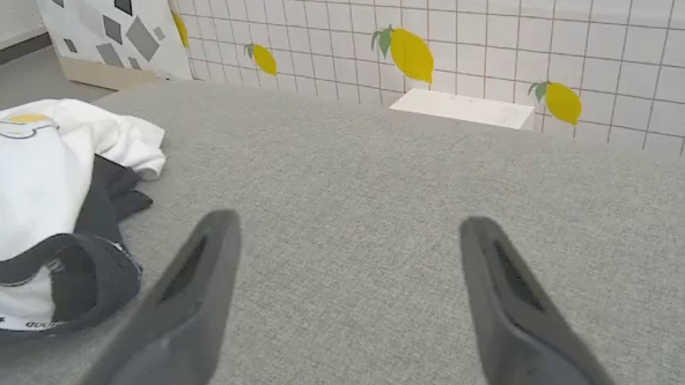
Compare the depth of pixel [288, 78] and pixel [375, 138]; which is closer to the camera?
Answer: Pixel [375, 138], it seems.
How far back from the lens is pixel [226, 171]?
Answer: It's roughly 37.3 cm from the lens.
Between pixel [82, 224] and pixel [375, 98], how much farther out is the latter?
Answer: About 76.0 cm.
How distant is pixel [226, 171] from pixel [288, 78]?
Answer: Estimated: 79.5 cm.
